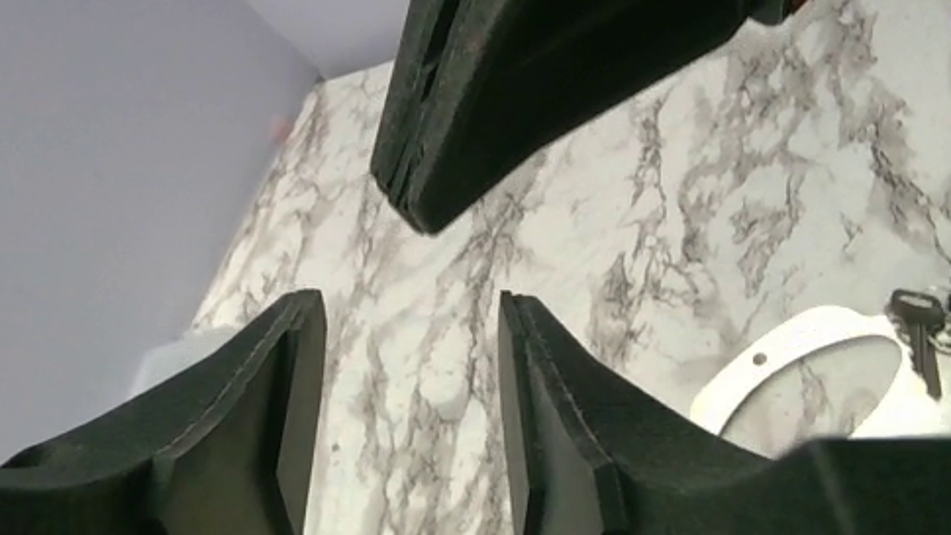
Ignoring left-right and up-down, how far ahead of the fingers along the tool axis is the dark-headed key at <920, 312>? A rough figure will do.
13 centimeters
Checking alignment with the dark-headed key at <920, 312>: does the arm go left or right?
Right
